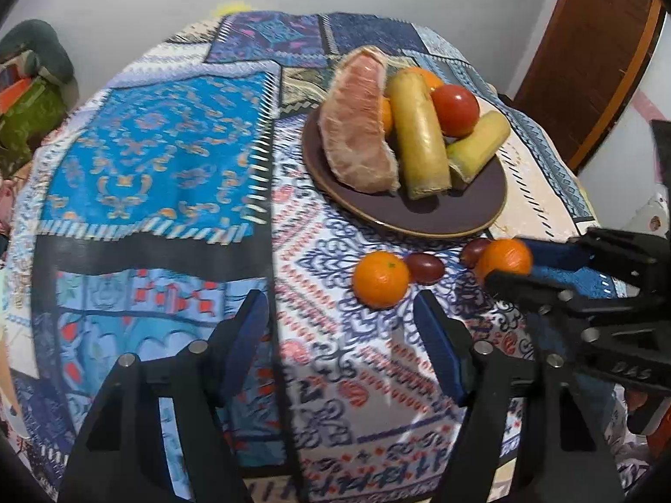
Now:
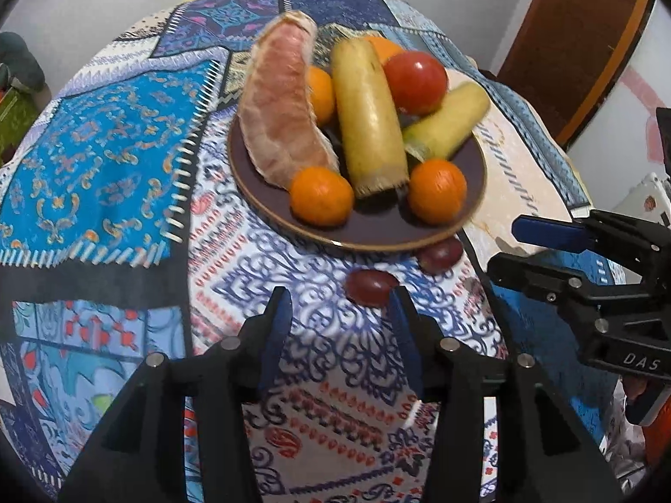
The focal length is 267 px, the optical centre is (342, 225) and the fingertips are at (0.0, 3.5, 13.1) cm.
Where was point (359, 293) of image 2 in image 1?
[414, 271]
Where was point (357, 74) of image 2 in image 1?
[413, 100]
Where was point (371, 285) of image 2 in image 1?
[423, 265]
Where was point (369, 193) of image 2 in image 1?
[423, 194]
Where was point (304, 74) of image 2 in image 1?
[378, 98]
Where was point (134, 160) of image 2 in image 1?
[205, 153]
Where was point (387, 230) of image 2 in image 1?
[435, 223]
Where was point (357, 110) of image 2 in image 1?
[414, 129]
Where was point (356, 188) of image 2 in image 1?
[411, 189]
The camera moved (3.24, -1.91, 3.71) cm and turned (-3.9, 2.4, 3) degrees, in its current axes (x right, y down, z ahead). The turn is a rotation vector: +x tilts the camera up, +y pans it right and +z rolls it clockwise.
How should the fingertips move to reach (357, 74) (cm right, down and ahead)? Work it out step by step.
In image 1: (413, 100)
Lens distortion: too large to triangulate
Depth by eye ~ 13.9 cm
Right of the camera ~ 0.9 cm
Down from the camera ~ -9.0 cm
From the fingertips = (right, down, depth) - fingertips = (0.9, -9.0, 13.9) - (0.0, 3.5, 13.1) = (0.9, -12.5, 0.8) cm
Between the fingers? no
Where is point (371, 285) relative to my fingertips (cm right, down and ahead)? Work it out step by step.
In image 1: (423, 265)
Lens distortion: small
With the camera's turn undone = (423, 265) rotated by (3.9, -2.4, -3) degrees = (412, 242)
Shift in y = 242 - 285 = -43 px
Pixels from centre = 242 - 225 = 17 px
Depth = (focal length * move down - pixels from centre * move ahead) / shift = (267 * (-1.91) - 17 * 3.71) / (-43) = (-509.97 - 63.07) / (-43) = -573.04 / (-43) = 13.3 cm
Right of the camera = (x - centre x) * depth / focal length = (371 - 342) * 13.3 / 267 = 1.4 cm
Down from the camera = (y - centre y) * depth / focal length = (285 - 225) * 13.3 / 267 = 3.0 cm
From the fingertips = (right, down, depth) - fingertips = (1.4, 3.0, 13.3) - (0.0, 3.5, 13.1) = (1.4, -0.5, 0.2) cm
Between the fingers? yes
